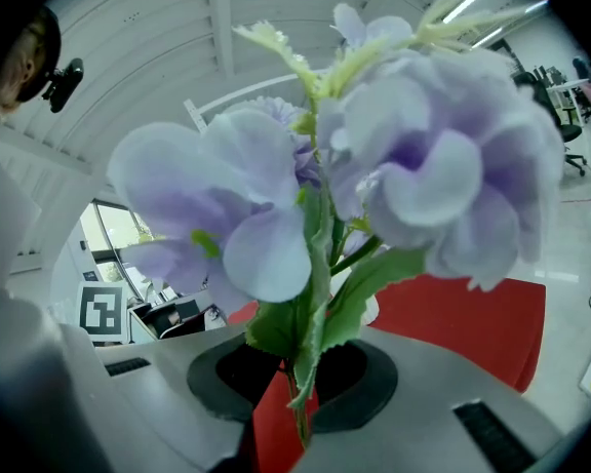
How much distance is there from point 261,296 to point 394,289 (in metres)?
0.313

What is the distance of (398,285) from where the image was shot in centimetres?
27.3

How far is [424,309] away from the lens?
0.191 m

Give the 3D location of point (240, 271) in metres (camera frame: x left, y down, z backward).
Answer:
(0.022, 0.014, -0.058)

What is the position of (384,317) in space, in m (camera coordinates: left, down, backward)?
(-0.156, 0.142, -0.230)

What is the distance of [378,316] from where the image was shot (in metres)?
0.239

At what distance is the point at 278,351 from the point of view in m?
0.073

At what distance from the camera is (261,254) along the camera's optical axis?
5.9 cm

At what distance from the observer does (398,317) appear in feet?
0.693

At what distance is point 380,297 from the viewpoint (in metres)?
0.278

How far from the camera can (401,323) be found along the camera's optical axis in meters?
0.198

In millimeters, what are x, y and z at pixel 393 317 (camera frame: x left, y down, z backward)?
(-168, 137, -218)

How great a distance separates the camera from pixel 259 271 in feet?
0.191
